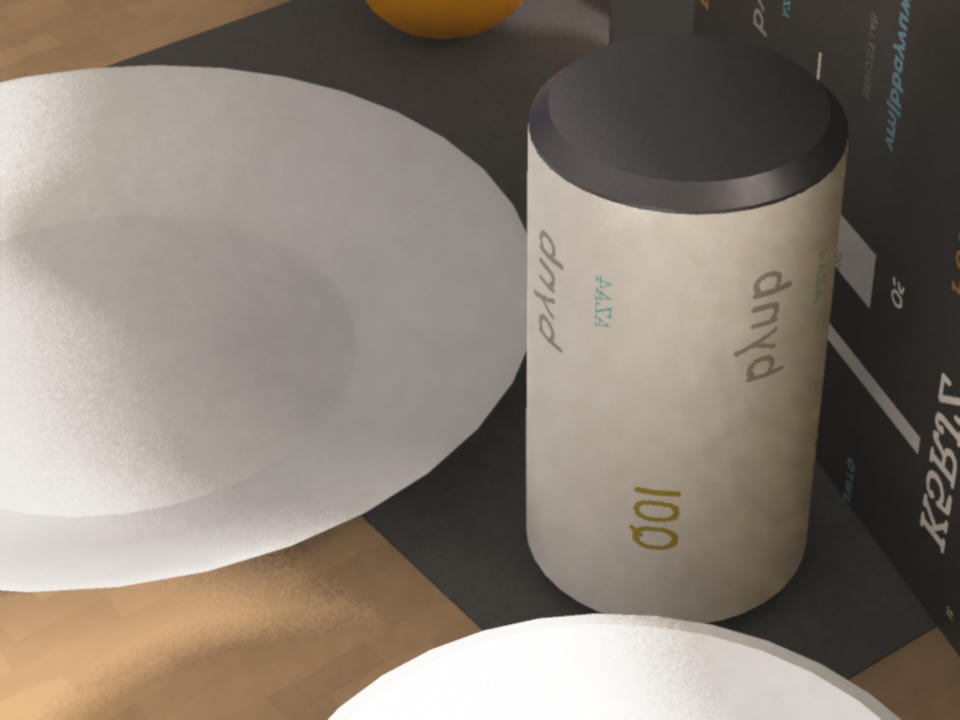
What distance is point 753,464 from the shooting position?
1.617ft

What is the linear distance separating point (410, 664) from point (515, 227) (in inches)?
7.42

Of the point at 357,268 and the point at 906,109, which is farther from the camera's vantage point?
the point at 357,268

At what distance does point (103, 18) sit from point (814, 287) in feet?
1.15

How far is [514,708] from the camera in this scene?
0.46m

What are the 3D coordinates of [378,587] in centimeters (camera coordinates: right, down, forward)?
(-2.4, 5.3, 53.7)

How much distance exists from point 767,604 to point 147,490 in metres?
0.15

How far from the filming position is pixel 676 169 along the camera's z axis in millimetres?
452

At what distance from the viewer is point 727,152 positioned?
45.7 centimetres

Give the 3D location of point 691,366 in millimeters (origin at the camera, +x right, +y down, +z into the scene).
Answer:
(44, 1, 472)

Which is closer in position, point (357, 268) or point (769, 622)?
point (769, 622)

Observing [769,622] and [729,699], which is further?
[769,622]

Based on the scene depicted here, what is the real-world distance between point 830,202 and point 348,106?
0.23 m

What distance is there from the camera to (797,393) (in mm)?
490

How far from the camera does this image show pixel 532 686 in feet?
1.50

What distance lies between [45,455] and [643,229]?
188mm

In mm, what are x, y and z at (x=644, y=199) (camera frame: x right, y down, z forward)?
(32, -32, 450)

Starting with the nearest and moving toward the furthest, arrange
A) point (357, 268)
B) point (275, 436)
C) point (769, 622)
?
point (769, 622)
point (275, 436)
point (357, 268)

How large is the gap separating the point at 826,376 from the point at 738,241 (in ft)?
0.35

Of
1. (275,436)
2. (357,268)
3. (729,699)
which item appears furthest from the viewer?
(357,268)

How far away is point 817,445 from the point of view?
1.857 feet

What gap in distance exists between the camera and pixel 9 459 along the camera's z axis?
1.860 feet

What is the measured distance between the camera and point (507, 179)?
26.43 inches
